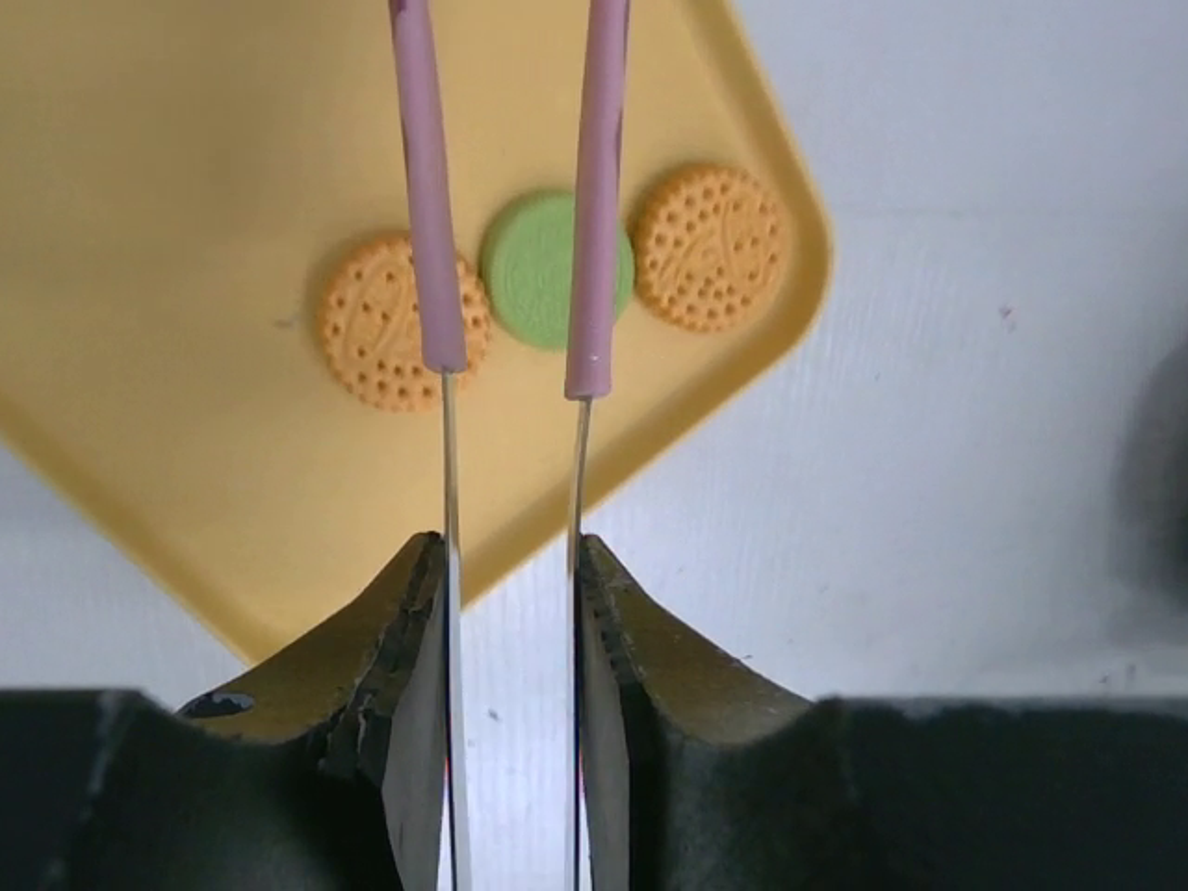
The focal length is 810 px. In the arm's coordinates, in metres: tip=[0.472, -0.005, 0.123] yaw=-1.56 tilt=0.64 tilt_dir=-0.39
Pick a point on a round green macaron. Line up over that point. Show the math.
Round green macaron: at (533, 279)
Going straight down, the gripper lands at: (424, 418)
Error right in the picture ≈ 0.031 m
Error up in the picture ≈ 0.041 m
Picture right, in the arm's axes = (cos(yaw), sin(yaw)) = (cos(-1.56), sin(-1.56)) = (0.011, -1.000)
Picture up, in the arm's axes = (-sin(yaw), cos(yaw)) = (1.000, 0.011)
Move = error right · picture right + error up · picture up = 0.031 · (0.011, -1.000) + 0.041 · (1.000, 0.011) = (0.041, -0.031) m
Goal = tip + move = (0.472, -0.005) + (0.041, -0.031) = (0.513, -0.036) m
Length of the move = √(0.041² + (-0.031)²) = 0.051 m
Already lined up (within 0.02 m)? 0.051 ≥ 0.02, so no
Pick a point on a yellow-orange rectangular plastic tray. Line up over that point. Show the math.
Yellow-orange rectangular plastic tray: at (4, 223)
Going straight down, the gripper lands at: (424, 418)
Error right in the picture ≈ -0.103 m
Error up in the picture ≈ 0.057 m
Picture right, in the arm's axes = (cos(yaw), sin(yaw)) = (cos(-1.56), sin(-1.56)) = (0.011, -1.000)
Picture up, in the arm's axes = (-sin(yaw), cos(yaw)) = (1.000, 0.011)
Move = error right · picture right + error up · picture up = -0.103 · (0.011, -1.000) + 0.057 · (1.000, 0.011) = (0.056, 0.104) m
Goal = tip + move = (0.472, -0.005) + (0.056, 0.104) = (0.528, 0.099) m
Length of the move = √(0.056² + 0.104²) = 0.118 m
Already lined up (within 0.02 m)? 0.118 ≥ 0.02, so no
